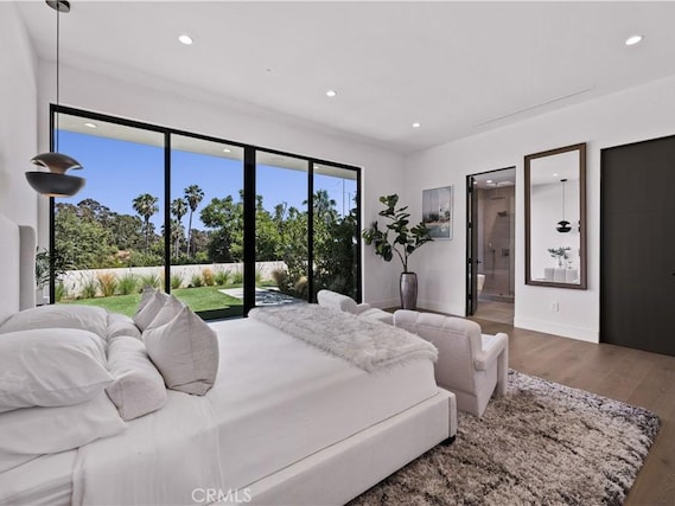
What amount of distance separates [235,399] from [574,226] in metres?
4.54

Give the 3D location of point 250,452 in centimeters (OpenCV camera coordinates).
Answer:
(-32, 74, 121)

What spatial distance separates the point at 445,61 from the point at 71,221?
403cm

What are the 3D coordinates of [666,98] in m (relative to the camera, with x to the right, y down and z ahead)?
(3.50, -1.64, 3.36)

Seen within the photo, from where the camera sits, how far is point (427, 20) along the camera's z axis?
2.48m

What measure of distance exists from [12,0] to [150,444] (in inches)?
120

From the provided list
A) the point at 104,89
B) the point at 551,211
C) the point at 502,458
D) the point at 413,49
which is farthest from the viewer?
the point at 551,211

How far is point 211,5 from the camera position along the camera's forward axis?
236cm

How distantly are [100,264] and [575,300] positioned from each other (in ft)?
18.5

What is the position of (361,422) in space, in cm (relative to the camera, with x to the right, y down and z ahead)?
(11, 80, 151)

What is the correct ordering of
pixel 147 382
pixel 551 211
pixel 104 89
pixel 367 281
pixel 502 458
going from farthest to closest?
pixel 367 281 → pixel 551 211 → pixel 104 89 → pixel 502 458 → pixel 147 382

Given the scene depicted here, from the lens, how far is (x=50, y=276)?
302 cm

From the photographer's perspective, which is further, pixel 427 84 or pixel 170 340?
pixel 427 84

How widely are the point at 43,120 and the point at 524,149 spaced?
18.5 ft

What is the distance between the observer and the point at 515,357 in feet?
11.2

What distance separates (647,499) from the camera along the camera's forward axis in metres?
1.52

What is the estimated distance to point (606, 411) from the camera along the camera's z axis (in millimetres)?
2237

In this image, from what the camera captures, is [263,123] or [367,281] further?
[367,281]

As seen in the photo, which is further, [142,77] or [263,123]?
[263,123]

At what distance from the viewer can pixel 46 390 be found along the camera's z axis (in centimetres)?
99

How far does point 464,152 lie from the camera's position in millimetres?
5320

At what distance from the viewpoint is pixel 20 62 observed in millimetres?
2388

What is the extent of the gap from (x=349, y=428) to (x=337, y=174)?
4.53m
